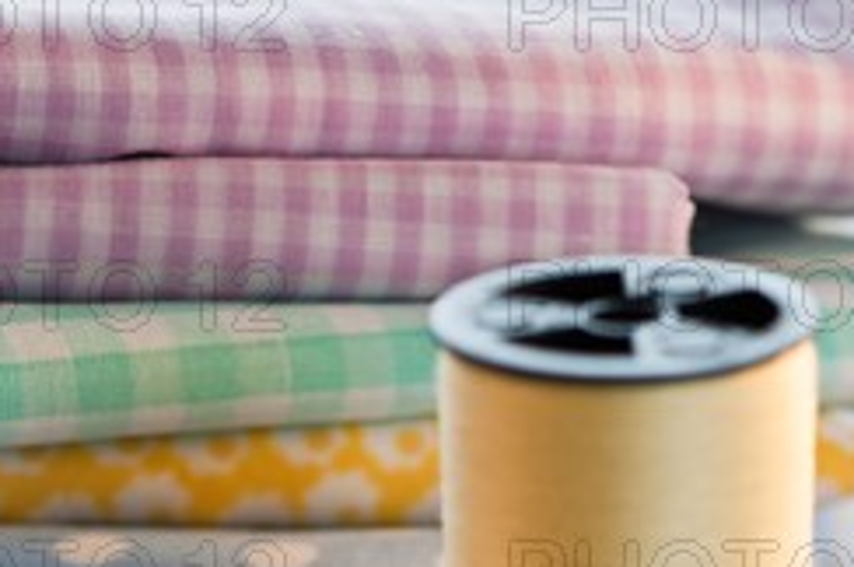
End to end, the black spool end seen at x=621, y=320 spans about 3.2 cm.
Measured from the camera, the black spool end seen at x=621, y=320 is 42.6 cm away.
